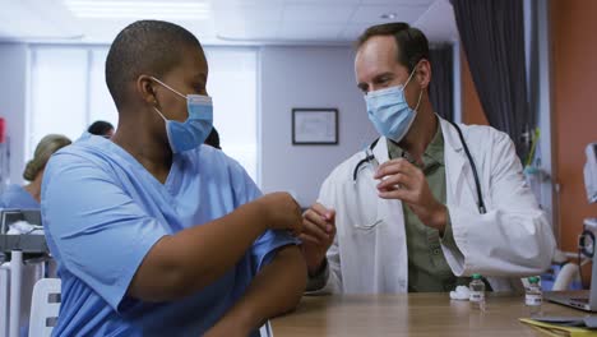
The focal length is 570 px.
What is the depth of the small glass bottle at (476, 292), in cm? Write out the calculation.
Edges: (477, 274), (477, 308)
Actual span ≈ 7.8 cm
Apparent span = 308 - 274 = 34 px
Depth = focal length * actual span / apparent span = 570 * 7.8 / 34 = 130.8 cm
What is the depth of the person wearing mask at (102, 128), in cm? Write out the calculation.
Edges: (88, 126), (114, 131)
Actual span ≈ 16.3 cm
Apparent span = sqrt((114 - 88)^2 + (131 - 126)^2) = 26 px
Depth = focal length * actual span / apparent span = 570 * 16.3 / 26 = 357.3 cm
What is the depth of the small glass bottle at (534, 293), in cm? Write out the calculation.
Edges: (533, 276), (533, 316)
Actual span ≈ 8.8 cm
Apparent span = 316 - 276 = 40 px
Depth = focal length * actual span / apparent span = 570 * 8.8 / 40 = 125.4 cm
